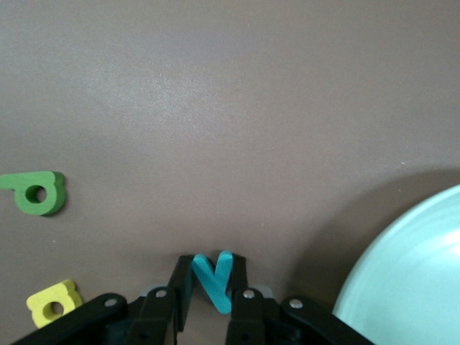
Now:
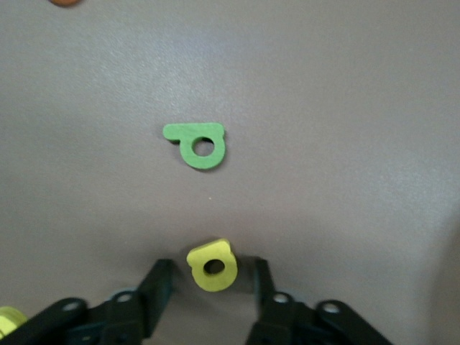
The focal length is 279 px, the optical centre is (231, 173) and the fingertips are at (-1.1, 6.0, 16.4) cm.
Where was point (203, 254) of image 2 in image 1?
[42, 297]
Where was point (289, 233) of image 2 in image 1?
[132, 270]
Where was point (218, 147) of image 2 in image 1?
[50, 194]
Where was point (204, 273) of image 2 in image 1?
[43, 316]
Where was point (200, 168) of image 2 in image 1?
[36, 214]
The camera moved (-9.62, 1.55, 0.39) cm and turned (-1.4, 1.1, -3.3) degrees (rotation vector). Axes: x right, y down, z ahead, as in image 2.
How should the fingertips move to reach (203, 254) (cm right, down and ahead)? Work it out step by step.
Match in image 1: (42, 297)
Lens distortion: small
Corrected for the turn = (42, 297) rotated by (1.4, -1.1, 3.3) degrees = (29, 279)
Shift in x = 29 - 203 = -174 px
Pixels from centre = 29 - 231 = -202 px
Depth = (focal length · move right - pixels from centre · move ahead) / shift = (279 · (-9.62) - (-202) · 0.39) / (-174) = (-2683.98 - (-78.78)) / (-174) = -2605.2 / (-174) = 15.0 cm
Right of the camera = (x - centre x) · depth / focal length = (203 - 231) · 15.0 / 279 = -1.5 cm
Down from the camera = (y - centre y) · depth / focal length = (254 - 173) · 15.0 / 279 = 4.4 cm
From the fingertips = (right, down, depth) - fingertips = (-1.5, 4.4, 15.0) - (-1.1, 6.0, 16.4) = (-0.4, -1.6, -1.4) cm
Would the fingertips close on that exact spot? no
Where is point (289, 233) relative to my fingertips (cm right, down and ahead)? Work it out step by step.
Match in image 1: (132, 270)
Lens distortion: small
Corrected for the turn = (132, 270) rotated by (1.4, -1.1, 3.3) degrees = (122, 257)
Shift in x = 122 - 289 = -167 px
Pixels from centre = 122 - 231 = -109 px
Depth = (focal length · move right - pixels from centre · move ahead) / shift = (279 · (-9.62) - (-109) · 0.39) / (-167) = (-2683.98 - (-42.51)) / (-167) = -2641.47 / (-167) = 15.8 cm
Right of the camera = (x - centre x) · depth / focal length = (289 - 231) · 15.8 / 279 = 3.3 cm
Down from the camera = (y - centre y) · depth / focal length = (233 - 173) · 15.8 / 279 = 3.4 cm
From the fingertips = (right, down, depth) - fingertips = (3.3, 3.4, 15.8) - (-1.1, 6.0, 16.4) = (4.4, -2.6, -0.6) cm
Would the fingertips close on that exact spot? no
